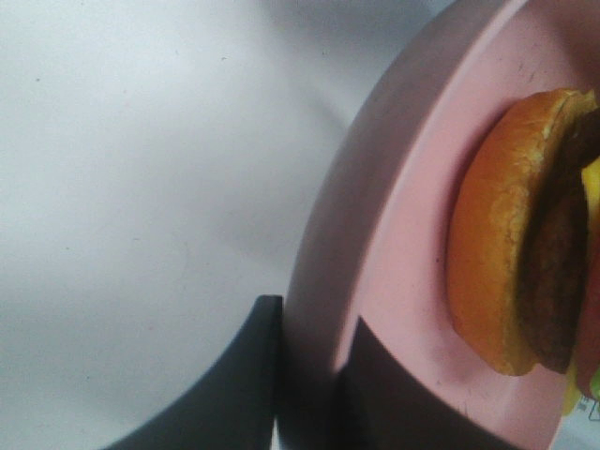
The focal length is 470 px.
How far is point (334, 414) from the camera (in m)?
0.079
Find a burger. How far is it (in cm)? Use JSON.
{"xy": [511, 235], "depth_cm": 13.0}
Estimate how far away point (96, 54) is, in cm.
20.1
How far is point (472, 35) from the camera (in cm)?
7.8
